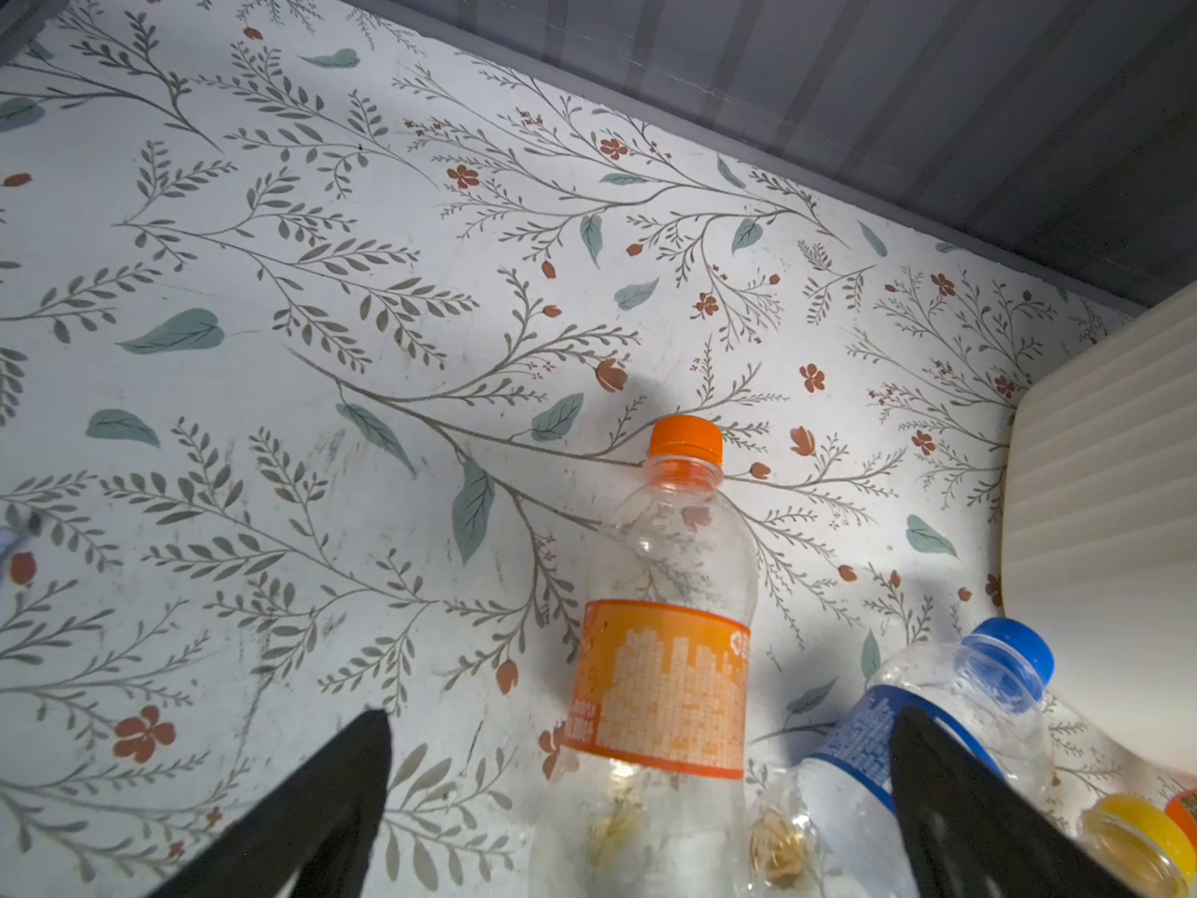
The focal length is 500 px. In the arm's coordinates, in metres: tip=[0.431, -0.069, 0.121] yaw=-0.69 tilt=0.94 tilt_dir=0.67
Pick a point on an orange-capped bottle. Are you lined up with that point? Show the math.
Orange-capped bottle: pixel (619, 846)
Where the gripper would land if lowered straight down: (574, 728)
Offset right in the picture ≈ 0.024 m
Offset up in the picture ≈ -0.036 m
Picture right, in the arm's axes = (cos(yaw), sin(yaw)) = (cos(-0.69), sin(-0.69)) = (0.771, -0.637)
Picture up, in the arm's axes = (-sin(yaw), cos(yaw)) = (0.637, 0.771)
Move = offset right × picture right + offset up × picture up = 0.024 × (0.771, -0.637) + (-0.036) × (0.637, 0.771) = (-0.004, -0.043) m
Goal = tip + move = (0.431, -0.069) + (-0.004, -0.043) = (0.427, -0.112) m
Distance to move = √((-0.004)² + (-0.043)²) = 0.043 m
Lined up (within 0.02 m)? 0.043 ≥ 0.02, so no
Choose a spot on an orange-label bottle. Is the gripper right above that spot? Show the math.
Orange-label bottle: pixel (660, 694)
Where the gripper would land if lowered straight down: (574, 728)
Offset right in the picture ≈ 0.023 m
Offset up in the picture ≈ 0.008 m
Picture right, in the arm's axes = (cos(yaw), sin(yaw)) = (cos(-0.69), sin(-0.69)) = (0.771, -0.637)
Picture up, in the arm's axes = (-sin(yaw), cos(yaw)) = (0.637, 0.771)
Move = offset right × picture right + offset up × picture up = 0.023 × (0.771, -0.637) + 0.008 × (0.637, 0.771) = (0.023, -0.008) m
Goal = tip + move = (0.431, -0.069) + (0.023, -0.008) = (0.454, -0.077) m
Distance to move = √(0.023² + (-0.008)²) = 0.024 m
Lined up (within 0.02 m)? 0.024 ≥ 0.02, so no
